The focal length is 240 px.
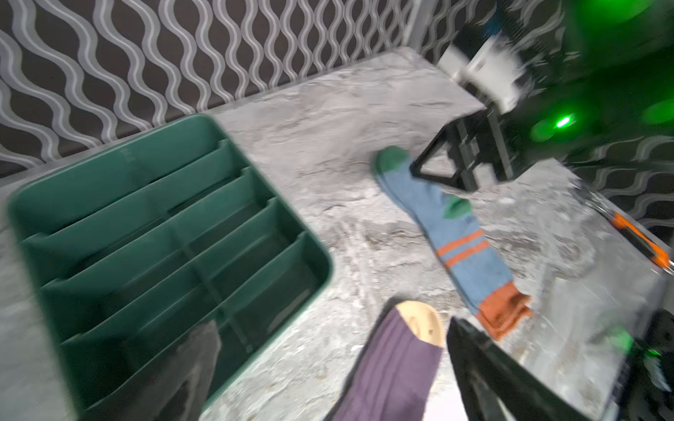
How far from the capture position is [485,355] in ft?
0.255

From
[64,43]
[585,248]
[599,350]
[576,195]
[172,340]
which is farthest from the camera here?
[576,195]

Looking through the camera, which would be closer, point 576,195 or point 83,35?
point 83,35

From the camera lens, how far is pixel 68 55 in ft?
1.072

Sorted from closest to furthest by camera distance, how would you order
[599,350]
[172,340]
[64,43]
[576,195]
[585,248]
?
1. [172,340]
2. [64,43]
3. [599,350]
4. [585,248]
5. [576,195]

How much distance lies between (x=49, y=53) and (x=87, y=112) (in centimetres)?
8.5

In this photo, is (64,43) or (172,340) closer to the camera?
(172,340)

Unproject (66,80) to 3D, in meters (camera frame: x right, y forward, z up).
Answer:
(-0.396, 0.342, 0.178)

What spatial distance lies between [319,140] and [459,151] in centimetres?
30.6

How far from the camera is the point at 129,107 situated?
1.354 ft

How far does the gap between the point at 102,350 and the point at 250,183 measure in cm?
22.5

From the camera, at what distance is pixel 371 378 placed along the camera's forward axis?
11.73 inches

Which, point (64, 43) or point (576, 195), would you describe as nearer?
point (64, 43)

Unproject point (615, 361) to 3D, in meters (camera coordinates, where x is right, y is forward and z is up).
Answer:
(0.390, 0.357, -0.197)

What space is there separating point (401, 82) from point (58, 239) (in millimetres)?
677

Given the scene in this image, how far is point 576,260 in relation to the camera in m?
0.428

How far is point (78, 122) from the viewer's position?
0.384 metres

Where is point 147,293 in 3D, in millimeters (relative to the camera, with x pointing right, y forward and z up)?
(-194, 252, -79)

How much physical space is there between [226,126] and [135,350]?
1.148ft

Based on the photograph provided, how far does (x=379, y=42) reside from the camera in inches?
26.07

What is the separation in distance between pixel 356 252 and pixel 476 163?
209 millimetres

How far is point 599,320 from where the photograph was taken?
1.255 feet

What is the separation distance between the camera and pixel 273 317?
0.316 m
